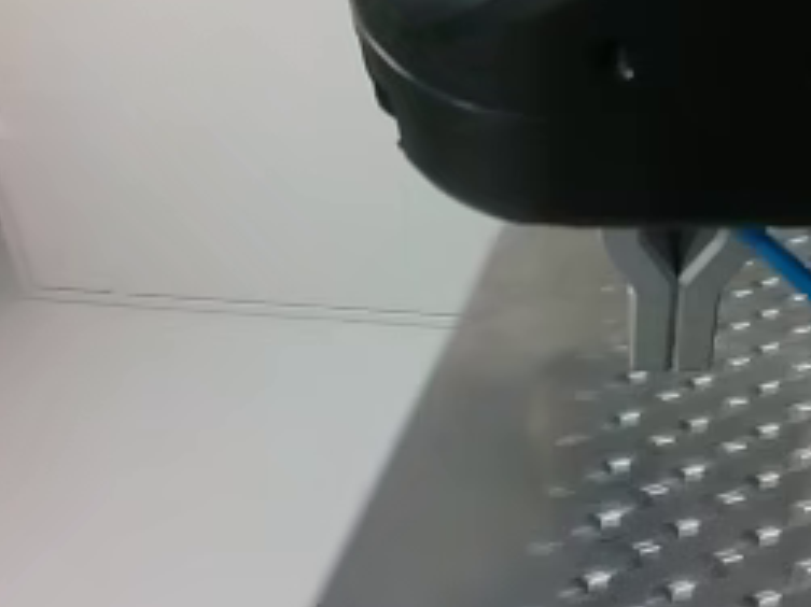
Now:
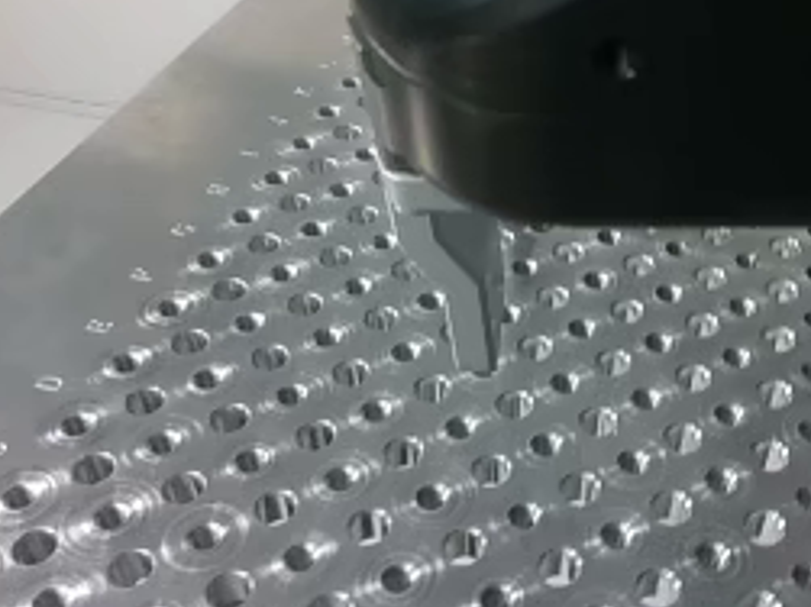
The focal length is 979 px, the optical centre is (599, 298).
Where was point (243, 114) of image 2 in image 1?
[569, 316]
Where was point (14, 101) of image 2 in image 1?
[94, 302]
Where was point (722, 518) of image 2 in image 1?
out of view
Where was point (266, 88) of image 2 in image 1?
[576, 288]
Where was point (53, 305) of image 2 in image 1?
[497, 526]
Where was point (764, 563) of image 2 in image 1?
out of view
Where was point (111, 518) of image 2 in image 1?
out of view
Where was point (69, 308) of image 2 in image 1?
[513, 528]
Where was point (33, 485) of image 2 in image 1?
out of view
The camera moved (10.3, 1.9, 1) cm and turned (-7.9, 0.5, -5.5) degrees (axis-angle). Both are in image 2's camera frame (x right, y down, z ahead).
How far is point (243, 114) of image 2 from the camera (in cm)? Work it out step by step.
In image 1: (569, 316)
Lens distortion: small
Without the rotation = (569, 316) rotated by (7.9, -0.5, 5.5) degrees = (565, 177)
Parallax in x = 565 − 243 = 322 px
Pixels from centre = 565 − 599 = -34 px
Depth = (focal length × move right − pixels from centre × move ahead) ÷ parallax = (979 × 10.3 − (-34) × 1) ÷ 322 = (10083.7 − (-34)) ÷ 322 = 10117.7 ÷ 322 = 31.4 cm
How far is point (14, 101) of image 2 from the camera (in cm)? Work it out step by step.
In image 1: (94, 302)
Lens distortion: small
Without the rotation = (94, 302) rotated by (7.9, -0.5, 5.5) degrees = (85, 116)
Parallax in x = 85 − 14 = 71 px
Pixels from centre = 85 − 599 = -514 px
Depth = (focal length × move right − pixels from centre × move ahead) ÷ parallax = (979 × 10.3 − (-514) × 1) ÷ 71 = (10083.7 − (-514)) ÷ 71 = 10597.7 ÷ 71 = 149.3 cm
